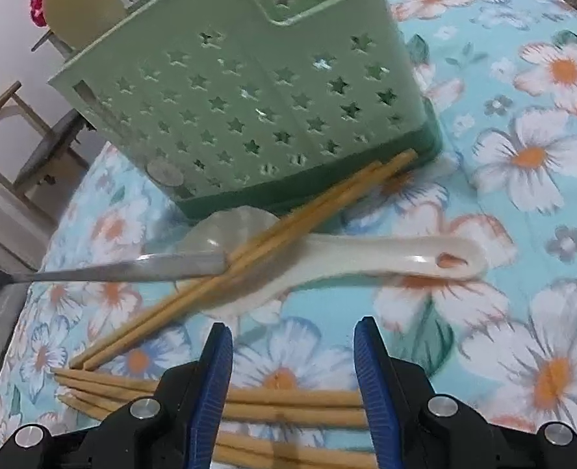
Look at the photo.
deeper of the surface at [553, 402] and the surface at [475, 257] - The surface at [475, 257]
the surface at [329, 17] camera range - 14.5 cm
point-to-point distance the surface at [293, 387]–the surface at [553, 402] - 10.5 cm
depth of the surface at [230, 442] - 15.6 cm
estimated depth of the surface at [293, 387] - 16.3 cm
